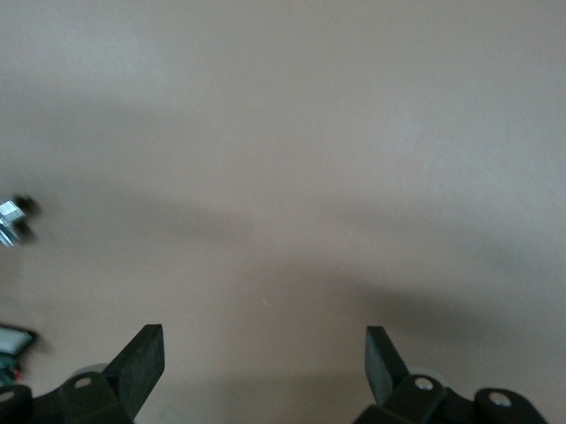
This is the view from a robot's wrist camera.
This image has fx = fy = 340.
* **depth at pixel (255, 329) (metres):** 0.355
* **pixel (202, 39) distance from lens (metres):** 0.290
* **farther from viewpoint pixel (530, 56) vs pixel (523, 291):** pixel (523, 291)
* **point-to-point distance pixel (530, 56)–pixel (523, 291) (metres):** 0.225
* **distance from pixel (3, 144) to pixel (202, 39) (metres):** 0.205
